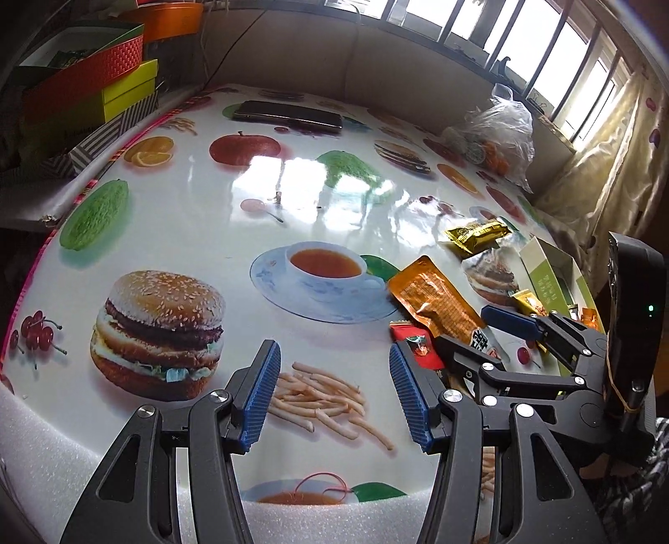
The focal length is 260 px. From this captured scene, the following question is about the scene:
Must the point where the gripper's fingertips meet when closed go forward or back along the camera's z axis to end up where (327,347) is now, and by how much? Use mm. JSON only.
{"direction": "forward", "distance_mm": 23}

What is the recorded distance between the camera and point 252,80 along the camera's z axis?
0.412 m

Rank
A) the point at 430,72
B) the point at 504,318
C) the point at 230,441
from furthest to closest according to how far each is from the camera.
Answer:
the point at 430,72 → the point at 504,318 → the point at 230,441

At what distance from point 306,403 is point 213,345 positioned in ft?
0.206

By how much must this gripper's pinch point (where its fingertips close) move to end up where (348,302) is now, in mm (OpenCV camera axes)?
(11, -20, 45)

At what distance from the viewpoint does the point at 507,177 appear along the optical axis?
450 mm

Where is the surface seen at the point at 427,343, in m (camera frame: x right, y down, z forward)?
(0.064, 0.042, 0.163)

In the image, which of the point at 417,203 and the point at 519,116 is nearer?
the point at 417,203

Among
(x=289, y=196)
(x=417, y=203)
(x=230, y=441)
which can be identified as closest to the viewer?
(x=230, y=441)

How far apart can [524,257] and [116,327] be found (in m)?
0.432

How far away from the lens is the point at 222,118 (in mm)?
292

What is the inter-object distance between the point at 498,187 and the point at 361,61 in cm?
40.0

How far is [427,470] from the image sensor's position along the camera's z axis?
0.399 ft

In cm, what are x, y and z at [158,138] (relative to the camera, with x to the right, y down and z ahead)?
(-22.1, -18.1, 23.3)

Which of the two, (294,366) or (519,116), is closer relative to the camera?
(294,366)

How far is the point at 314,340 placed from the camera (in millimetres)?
154

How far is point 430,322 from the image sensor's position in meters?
0.172

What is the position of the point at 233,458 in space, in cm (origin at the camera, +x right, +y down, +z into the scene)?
(-5.2, 9.2, 10.3)

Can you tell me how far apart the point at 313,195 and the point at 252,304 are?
126 mm

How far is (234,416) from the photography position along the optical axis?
2.74 inches

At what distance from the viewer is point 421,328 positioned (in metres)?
0.171

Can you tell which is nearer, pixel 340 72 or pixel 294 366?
pixel 294 366

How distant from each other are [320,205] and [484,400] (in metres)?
0.197

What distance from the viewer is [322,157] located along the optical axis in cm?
27.9

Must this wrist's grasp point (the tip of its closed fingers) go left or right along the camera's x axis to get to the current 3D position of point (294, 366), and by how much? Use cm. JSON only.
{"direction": "left", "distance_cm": 2.2}

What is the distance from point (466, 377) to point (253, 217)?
0.641 feet

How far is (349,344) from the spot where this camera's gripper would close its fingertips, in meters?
0.031
